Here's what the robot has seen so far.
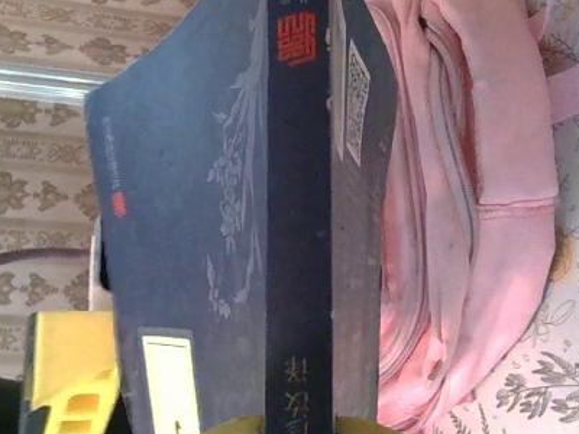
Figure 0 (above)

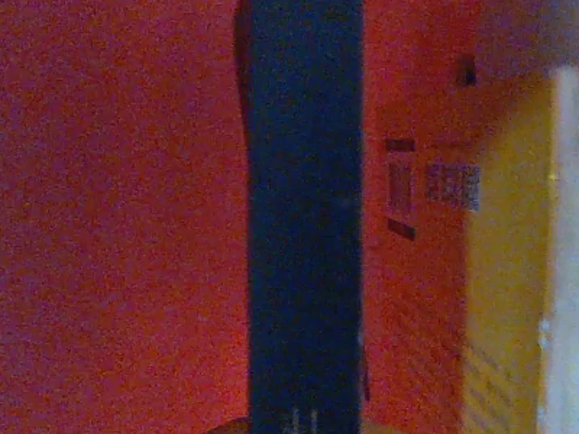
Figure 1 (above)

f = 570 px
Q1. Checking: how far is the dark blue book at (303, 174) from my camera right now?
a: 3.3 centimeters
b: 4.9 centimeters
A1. b: 4.9 centimeters

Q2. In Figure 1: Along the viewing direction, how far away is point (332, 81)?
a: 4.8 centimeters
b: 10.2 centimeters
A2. a: 4.8 centimeters

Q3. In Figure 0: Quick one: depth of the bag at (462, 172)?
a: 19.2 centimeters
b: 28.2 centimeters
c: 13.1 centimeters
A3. b: 28.2 centimeters

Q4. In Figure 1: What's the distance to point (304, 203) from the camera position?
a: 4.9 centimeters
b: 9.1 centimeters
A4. a: 4.9 centimeters

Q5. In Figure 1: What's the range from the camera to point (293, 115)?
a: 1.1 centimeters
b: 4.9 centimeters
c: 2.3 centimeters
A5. b: 4.9 centimeters

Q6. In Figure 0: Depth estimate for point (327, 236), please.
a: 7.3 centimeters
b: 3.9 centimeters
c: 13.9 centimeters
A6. a: 7.3 centimeters

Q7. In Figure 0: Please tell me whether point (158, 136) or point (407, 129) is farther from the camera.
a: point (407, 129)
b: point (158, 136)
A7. a: point (407, 129)

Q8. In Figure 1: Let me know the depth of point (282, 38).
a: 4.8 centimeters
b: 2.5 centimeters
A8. a: 4.8 centimeters

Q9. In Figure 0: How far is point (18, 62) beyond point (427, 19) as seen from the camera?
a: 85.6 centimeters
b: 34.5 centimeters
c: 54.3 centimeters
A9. c: 54.3 centimeters

